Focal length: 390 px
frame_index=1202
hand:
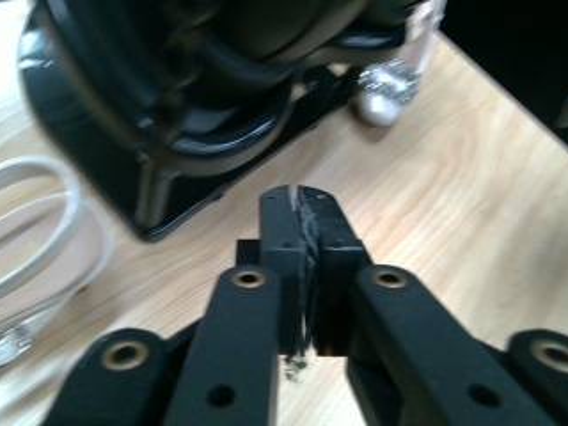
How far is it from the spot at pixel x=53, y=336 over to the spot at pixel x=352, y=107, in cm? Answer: 33.4 centimetres
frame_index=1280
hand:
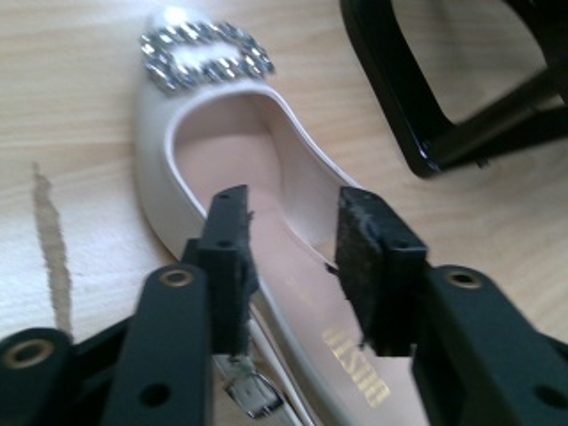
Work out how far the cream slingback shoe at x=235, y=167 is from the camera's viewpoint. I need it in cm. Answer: 19.7 centimetres
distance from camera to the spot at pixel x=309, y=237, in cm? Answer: 19.9 centimetres
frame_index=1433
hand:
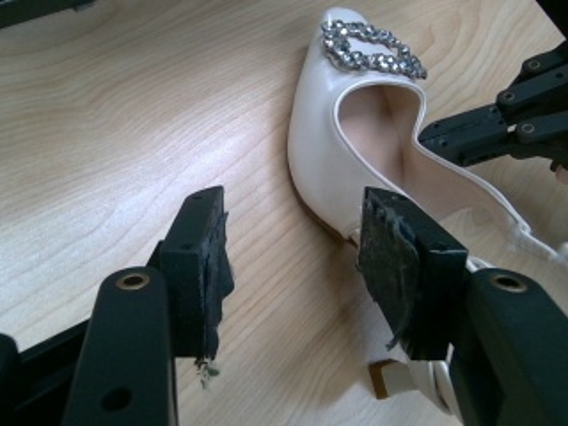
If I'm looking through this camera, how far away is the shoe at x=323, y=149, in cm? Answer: 18.4 centimetres
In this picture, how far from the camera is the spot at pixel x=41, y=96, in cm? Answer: 16.0 centimetres
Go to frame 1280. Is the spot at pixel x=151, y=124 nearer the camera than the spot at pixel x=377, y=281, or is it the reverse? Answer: The spot at pixel x=377, y=281
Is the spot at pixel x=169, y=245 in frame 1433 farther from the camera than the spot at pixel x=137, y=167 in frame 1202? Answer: No
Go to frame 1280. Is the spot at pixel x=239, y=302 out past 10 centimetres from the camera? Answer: No
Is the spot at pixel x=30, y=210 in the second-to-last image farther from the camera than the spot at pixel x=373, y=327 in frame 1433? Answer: No
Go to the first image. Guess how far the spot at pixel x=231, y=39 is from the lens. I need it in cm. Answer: 15.8 centimetres
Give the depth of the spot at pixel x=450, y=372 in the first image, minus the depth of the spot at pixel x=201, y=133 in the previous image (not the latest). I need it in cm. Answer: -13.3 centimetres
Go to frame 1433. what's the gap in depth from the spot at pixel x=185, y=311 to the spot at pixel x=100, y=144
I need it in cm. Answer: 8.8 centimetres
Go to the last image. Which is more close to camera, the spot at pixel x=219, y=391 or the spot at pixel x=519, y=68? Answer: The spot at pixel x=219, y=391
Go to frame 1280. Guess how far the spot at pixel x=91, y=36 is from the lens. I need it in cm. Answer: 19.6 centimetres
